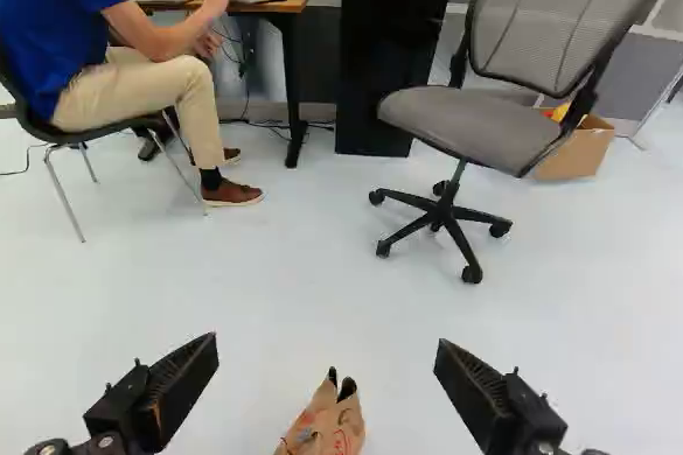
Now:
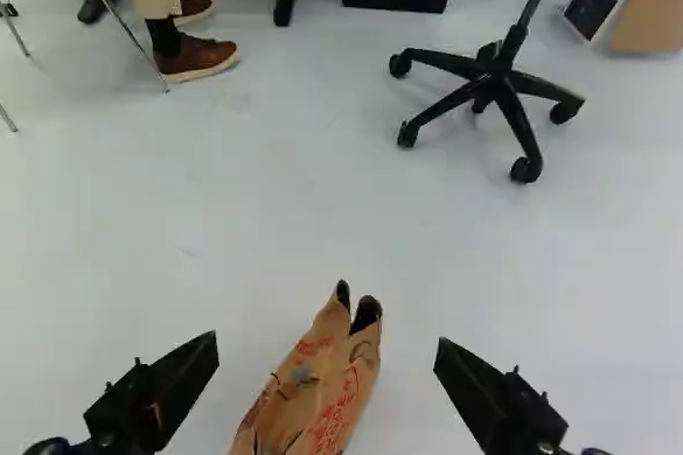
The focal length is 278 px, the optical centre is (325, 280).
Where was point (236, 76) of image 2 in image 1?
[257, 204]
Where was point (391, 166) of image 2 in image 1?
[370, 272]
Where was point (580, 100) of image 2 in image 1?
[509, 224]
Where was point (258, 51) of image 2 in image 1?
[274, 186]
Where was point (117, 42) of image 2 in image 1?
[167, 175]
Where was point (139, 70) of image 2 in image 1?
[184, 197]
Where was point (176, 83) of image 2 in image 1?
[211, 207]
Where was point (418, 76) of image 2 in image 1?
[391, 205]
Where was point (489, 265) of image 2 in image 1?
hidden
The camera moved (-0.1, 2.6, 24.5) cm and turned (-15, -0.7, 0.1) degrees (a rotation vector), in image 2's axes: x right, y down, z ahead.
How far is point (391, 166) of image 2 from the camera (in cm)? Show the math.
Match in image 1: (370, 272)
Lens distortion: small
Corrected for the turn = (370, 272) rotated by (15, 0.7, -0.1) degrees = (375, 197)
Disparity in y = 197 - 166 = 31 px
Pixels from centre = 197 - 280 = -83 px
Depth = (focal length * move down - pixels from centre * move ahead) / disparity = (278 * 2.6 - (-83) * 24.5) / 31 = (722.8 - (-2033.5)) / 31 = 2756.3 / 31 = 88.9 cm
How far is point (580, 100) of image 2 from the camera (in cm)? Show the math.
Match in image 1: (509, 224)
Lens distortion: too large to triangulate
Depth by eye ~ 89.7 cm
